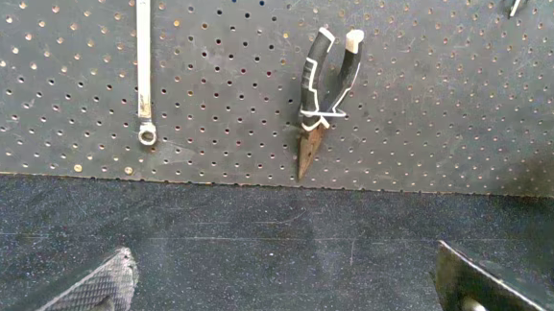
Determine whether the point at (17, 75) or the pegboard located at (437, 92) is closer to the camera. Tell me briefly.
The point at (17, 75), I think.
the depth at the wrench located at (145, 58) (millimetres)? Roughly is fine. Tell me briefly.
293 millimetres.
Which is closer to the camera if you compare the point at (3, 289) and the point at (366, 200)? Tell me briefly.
The point at (3, 289).
